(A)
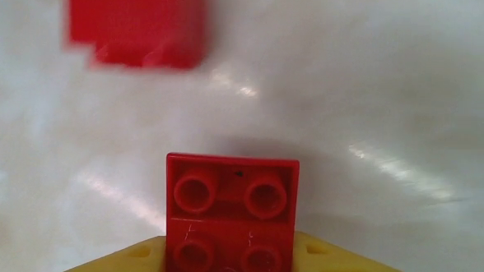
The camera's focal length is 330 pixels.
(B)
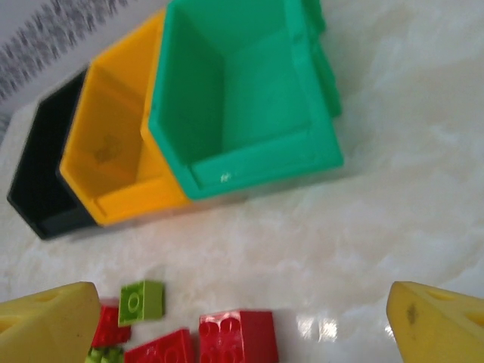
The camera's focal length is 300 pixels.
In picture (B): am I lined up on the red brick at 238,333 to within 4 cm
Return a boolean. False
